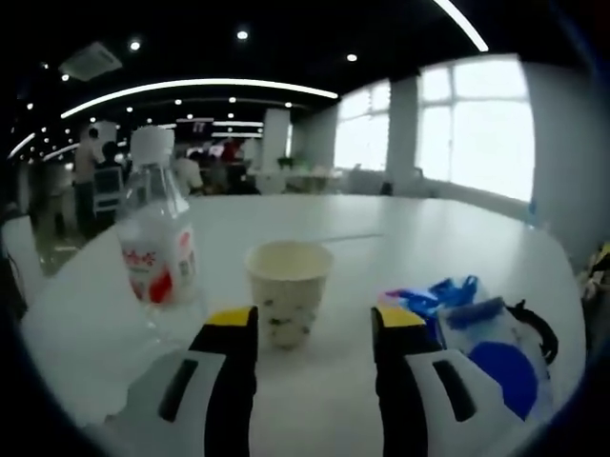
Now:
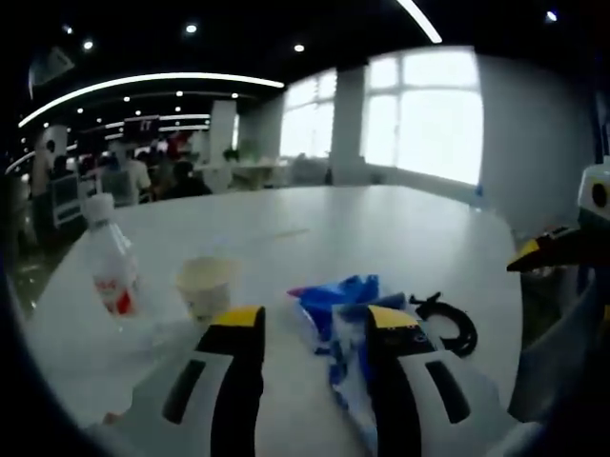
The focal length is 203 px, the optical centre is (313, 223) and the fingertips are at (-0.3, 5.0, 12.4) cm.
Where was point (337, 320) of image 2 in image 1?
[444, 326]
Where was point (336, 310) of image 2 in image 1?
[442, 316]
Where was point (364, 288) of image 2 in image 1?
[462, 294]
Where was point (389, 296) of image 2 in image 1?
[484, 302]
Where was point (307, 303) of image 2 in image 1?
[413, 306]
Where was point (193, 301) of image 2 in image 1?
[273, 296]
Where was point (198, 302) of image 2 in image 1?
[284, 297]
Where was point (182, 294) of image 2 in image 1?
[254, 286]
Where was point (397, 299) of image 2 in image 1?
[493, 304]
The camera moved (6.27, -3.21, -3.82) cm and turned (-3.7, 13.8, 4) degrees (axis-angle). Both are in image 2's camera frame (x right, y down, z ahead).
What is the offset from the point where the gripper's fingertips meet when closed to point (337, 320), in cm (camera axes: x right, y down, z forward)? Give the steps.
Match in image 1: (444, 326)
Lens distortion: too large to triangulate
Depth ≈ 21.5 cm
Right of the camera ≈ 2.9 cm
Down from the camera ≈ 11.3 cm
From the fingertips = (right, down, depth) - fingertips = (2.9, 11.3, 21.5) - (-0.3, 5.0, 12.4) = (3.2, 6.3, 9.1) cm
If I closed now, would that point be between the fingertips? no
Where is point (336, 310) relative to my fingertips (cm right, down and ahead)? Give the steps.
Match in image 1: (442, 316)
Lens distortion: too large to triangulate
Depth ≈ 22.6 cm
Right of the camera ≈ 2.8 cm
Down from the camera ≈ 10.5 cm
From the fingertips = (right, down, depth) - fingertips = (2.8, 10.5, 22.6) - (-0.3, 5.0, 12.4) = (3.1, 5.5, 10.2) cm
If I closed now, would that point be between the fingertips? no
